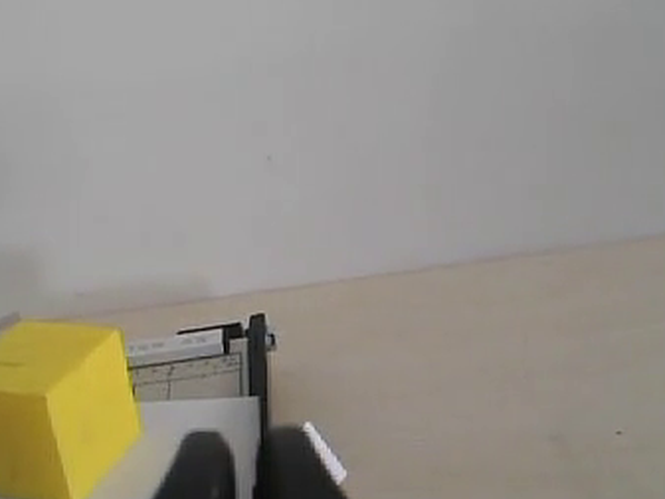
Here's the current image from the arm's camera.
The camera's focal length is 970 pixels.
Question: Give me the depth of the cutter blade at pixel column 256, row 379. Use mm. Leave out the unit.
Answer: 523

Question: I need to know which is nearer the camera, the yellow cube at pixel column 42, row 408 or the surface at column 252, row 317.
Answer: yellow cube at pixel column 42, row 408

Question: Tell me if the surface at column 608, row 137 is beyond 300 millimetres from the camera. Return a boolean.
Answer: True

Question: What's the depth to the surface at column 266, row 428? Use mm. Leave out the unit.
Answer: 487

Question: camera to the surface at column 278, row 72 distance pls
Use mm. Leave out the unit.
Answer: 636

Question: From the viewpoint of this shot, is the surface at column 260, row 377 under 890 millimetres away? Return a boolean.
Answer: True

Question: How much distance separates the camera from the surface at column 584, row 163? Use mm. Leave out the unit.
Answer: 683

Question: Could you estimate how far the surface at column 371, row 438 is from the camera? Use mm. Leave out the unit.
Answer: 530

